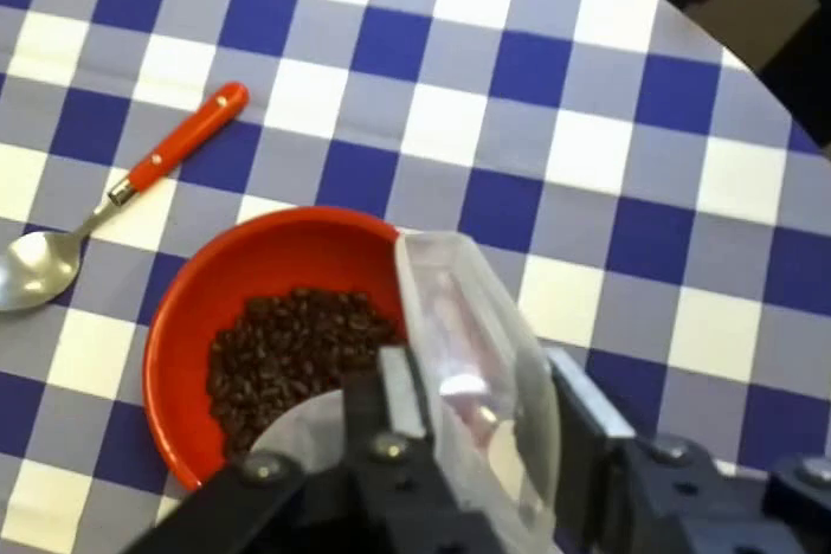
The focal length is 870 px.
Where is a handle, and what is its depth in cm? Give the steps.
Location: (218, 110)
Edges: (130, 185), (245, 87)
Span in pixels = √((245 − 130)² + (185 − 87)²) = 151 px
True span ≈ 9.0 cm
Depth = focal length × true span ÷ span in pixels = 870 × 9.0 ÷ 151 = 51.9 cm
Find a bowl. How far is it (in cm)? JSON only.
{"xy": [307, 246], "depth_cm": 46.2}
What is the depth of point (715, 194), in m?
0.48
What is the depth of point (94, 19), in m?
0.55
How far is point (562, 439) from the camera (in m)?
0.15
